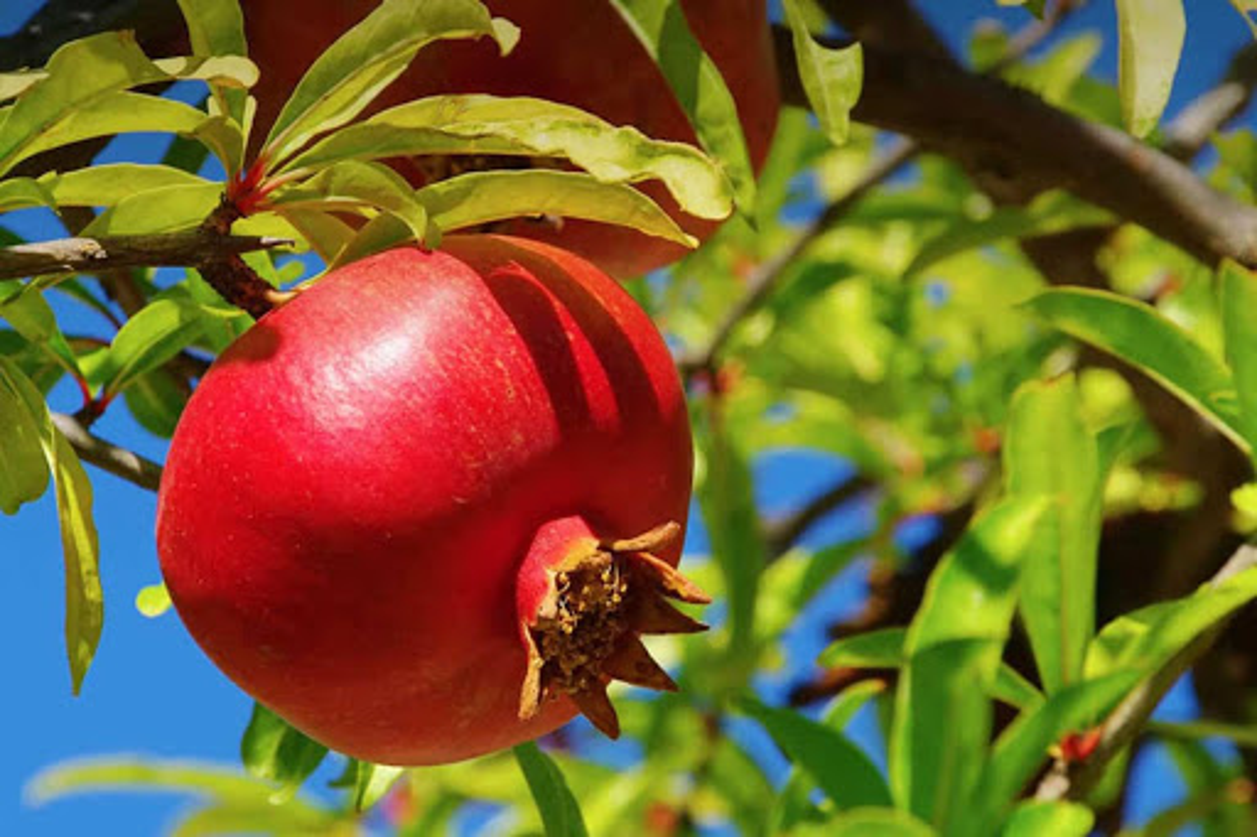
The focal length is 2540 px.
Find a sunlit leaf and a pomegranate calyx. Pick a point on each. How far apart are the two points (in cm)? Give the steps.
Sunlit leaf: at (531, 141), depth ≈ 39.3 cm
Pomegranate calyx: at (605, 624), depth ≈ 40.9 cm
Offset in the image plane ≈ 7.7 cm
Depth offset = 40.9 − 39.3 = 1.6 cm
Distance = √(offset in the image plane² + depth offset²) = √(7.7² + 1.6²) = 7.9 cm
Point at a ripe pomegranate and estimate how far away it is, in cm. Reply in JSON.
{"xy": [433, 501], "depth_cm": 38.1}
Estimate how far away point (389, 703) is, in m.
0.397
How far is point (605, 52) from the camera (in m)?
0.451
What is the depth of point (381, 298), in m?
0.392
